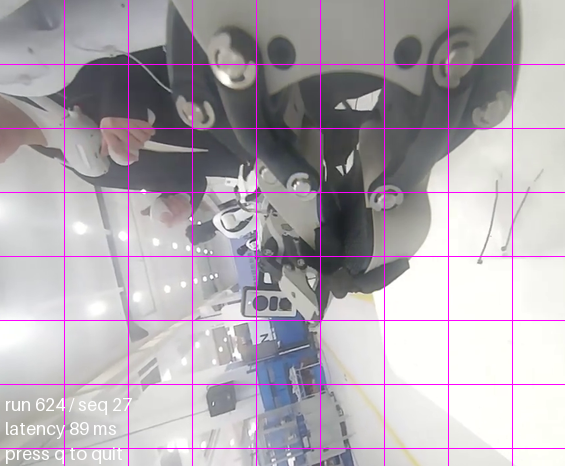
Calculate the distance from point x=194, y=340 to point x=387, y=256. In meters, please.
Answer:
7.36 meters
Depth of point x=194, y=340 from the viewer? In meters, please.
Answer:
6.80 meters
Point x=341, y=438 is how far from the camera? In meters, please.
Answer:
4.72 meters
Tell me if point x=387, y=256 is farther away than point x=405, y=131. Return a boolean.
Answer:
True
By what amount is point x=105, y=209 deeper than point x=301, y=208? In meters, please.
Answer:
6.44 meters
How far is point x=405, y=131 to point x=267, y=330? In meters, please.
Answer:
6.38 meters
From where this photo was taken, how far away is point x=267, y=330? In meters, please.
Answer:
6.10 meters
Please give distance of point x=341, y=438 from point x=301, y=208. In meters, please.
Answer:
5.96 meters
